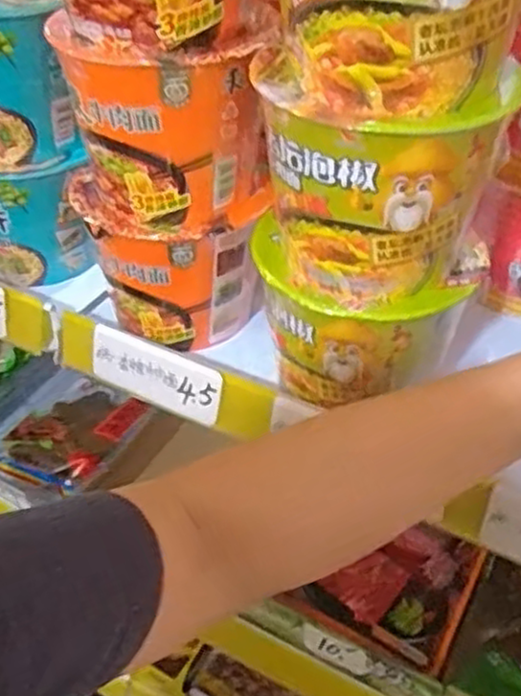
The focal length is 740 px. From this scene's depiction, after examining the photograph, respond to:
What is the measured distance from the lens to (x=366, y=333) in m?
0.397

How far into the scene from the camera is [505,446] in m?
0.337

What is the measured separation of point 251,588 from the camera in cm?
35.8

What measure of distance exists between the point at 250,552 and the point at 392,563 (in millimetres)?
385

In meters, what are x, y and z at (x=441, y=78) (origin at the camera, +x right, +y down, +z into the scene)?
(0.077, -0.115, 0.314)

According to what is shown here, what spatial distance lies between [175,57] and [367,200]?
126 mm

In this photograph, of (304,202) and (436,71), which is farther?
(304,202)

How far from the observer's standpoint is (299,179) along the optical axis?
36.1 centimetres

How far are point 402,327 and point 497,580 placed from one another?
1.310ft

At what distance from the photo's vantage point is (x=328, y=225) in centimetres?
36.9

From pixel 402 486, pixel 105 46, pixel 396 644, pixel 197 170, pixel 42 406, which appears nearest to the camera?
pixel 402 486

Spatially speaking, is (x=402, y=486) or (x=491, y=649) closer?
(x=402, y=486)

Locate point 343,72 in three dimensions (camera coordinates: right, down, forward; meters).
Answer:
(0.036, -0.120, 0.319)

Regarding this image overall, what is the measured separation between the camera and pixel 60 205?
51.8 centimetres

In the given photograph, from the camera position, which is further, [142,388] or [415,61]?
[142,388]

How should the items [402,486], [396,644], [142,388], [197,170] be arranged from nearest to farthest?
[402,486], [197,170], [142,388], [396,644]

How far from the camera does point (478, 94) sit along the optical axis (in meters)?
0.333

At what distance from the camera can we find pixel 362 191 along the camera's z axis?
344 mm

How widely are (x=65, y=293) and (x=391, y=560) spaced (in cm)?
38.3

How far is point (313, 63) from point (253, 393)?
20.9 cm

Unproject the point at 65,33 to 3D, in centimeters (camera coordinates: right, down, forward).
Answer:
(-10.7, -17.2, 39.7)

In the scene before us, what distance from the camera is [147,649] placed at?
13.70 inches

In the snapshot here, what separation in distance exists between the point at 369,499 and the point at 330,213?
138 mm
